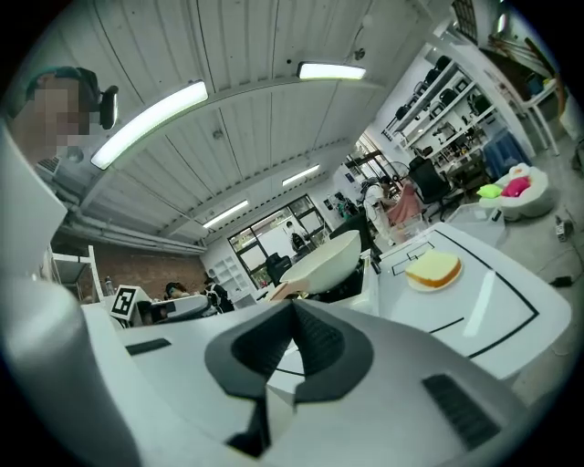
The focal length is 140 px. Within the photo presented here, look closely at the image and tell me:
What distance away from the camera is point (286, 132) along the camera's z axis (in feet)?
7.48

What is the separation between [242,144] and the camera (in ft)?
6.49

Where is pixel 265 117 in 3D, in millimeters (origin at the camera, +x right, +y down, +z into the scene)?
(-400, -1773, 1720)

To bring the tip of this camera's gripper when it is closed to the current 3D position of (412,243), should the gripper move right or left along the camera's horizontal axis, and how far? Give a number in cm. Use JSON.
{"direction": "right", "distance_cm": 48.9}

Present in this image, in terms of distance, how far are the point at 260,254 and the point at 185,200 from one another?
2.46m

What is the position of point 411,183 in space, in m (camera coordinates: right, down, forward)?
(2.084, -0.858, 1.873)

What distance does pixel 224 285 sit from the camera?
3.79 meters

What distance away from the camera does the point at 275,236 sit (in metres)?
4.12

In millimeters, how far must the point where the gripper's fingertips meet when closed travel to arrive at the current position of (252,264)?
4118

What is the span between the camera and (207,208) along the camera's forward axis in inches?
107.14

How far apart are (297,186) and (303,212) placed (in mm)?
899

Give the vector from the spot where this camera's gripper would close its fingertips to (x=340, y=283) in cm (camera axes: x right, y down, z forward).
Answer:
(15.0, 9.5, 27.2)

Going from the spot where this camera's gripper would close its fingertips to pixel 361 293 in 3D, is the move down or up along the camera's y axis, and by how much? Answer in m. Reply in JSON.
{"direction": "down", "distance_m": 0.092}

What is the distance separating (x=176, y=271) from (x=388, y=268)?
12.614 feet

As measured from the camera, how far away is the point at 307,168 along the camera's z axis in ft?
11.26

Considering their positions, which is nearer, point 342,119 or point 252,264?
point 342,119

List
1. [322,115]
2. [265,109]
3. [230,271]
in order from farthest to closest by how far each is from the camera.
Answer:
[230,271] → [322,115] → [265,109]

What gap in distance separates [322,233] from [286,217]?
1.25 metres

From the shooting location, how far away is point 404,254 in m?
0.44

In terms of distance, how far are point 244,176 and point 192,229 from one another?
1979mm

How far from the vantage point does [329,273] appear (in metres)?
0.32

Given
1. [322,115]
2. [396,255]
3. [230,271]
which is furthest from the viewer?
[230,271]

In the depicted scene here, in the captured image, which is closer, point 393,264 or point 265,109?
point 393,264

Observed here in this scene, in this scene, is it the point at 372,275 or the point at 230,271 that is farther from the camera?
the point at 230,271

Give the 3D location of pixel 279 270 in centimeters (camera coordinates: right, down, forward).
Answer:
(-19.2, 57.8, 206.9)

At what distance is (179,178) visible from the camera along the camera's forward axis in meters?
1.75

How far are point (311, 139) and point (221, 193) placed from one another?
2.41 meters
